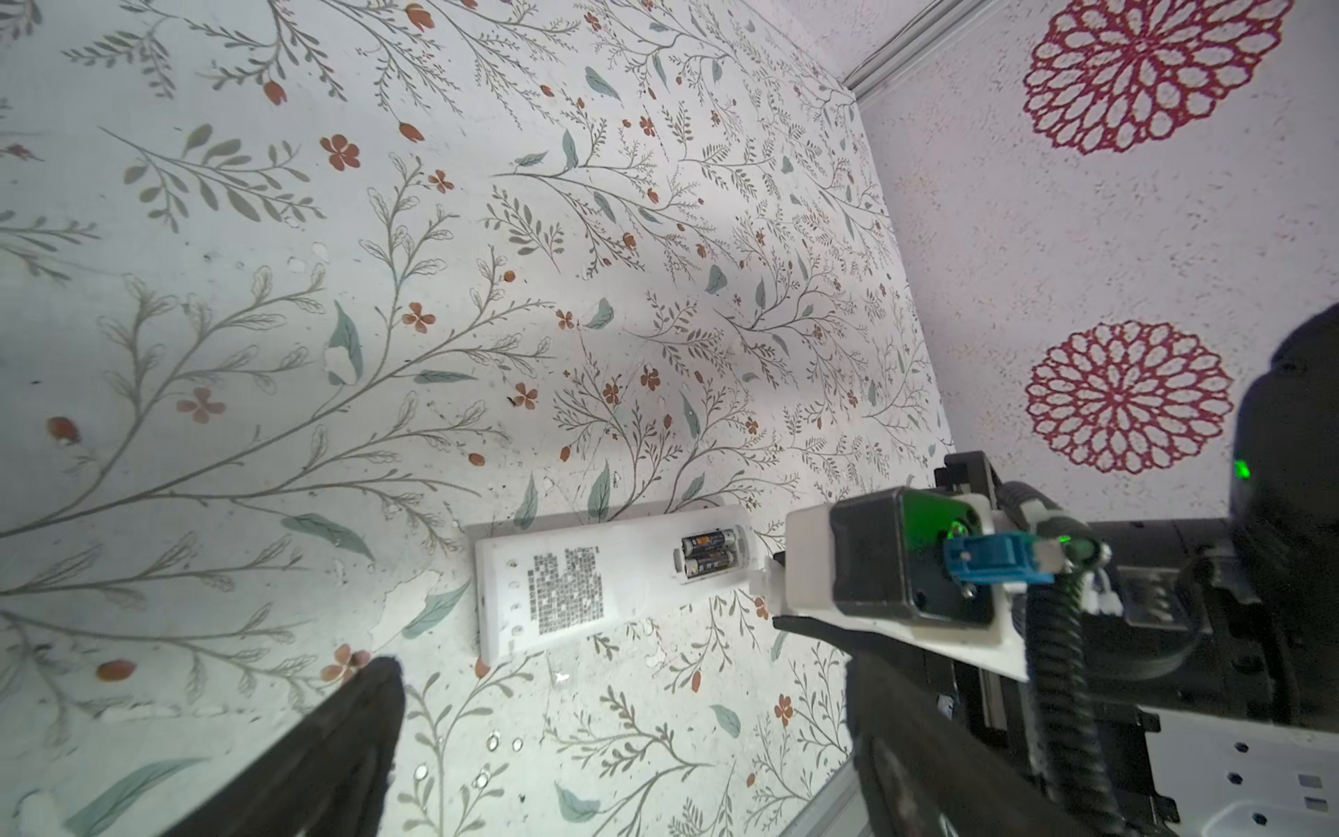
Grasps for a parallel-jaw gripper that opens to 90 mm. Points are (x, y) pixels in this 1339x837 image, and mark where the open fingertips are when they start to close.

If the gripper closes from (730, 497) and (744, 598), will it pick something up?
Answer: No

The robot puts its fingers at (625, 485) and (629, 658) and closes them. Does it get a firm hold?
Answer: Yes

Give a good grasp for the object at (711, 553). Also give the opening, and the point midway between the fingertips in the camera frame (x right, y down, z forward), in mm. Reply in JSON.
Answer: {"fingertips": [[623, 499], [639, 638]], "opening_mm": 70, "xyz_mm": [1, 79, 260]}

